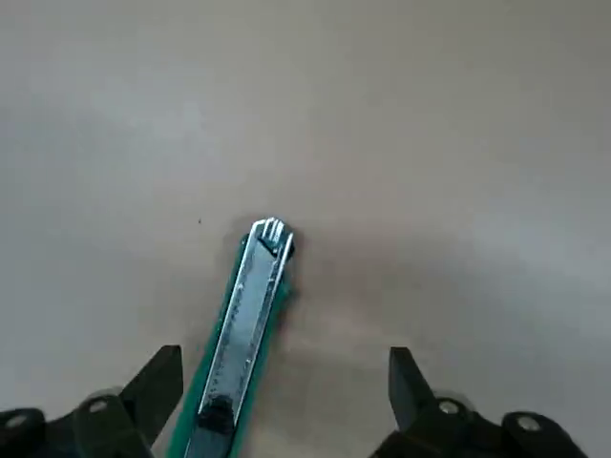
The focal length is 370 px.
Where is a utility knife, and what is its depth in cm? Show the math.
Location: (244, 329)
Edge pixels: (212, 334), (267, 353)
Span in the image = sqrt((267 - 212)^2 + (353 - 334)^2) = 58 px
Real span: about 2.9 cm
Depth = focal length * real span / span in the image = 370 * 2.9 / 58 = 18.5 cm
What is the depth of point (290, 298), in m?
0.196
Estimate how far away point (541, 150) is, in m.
0.191
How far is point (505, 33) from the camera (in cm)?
18.7
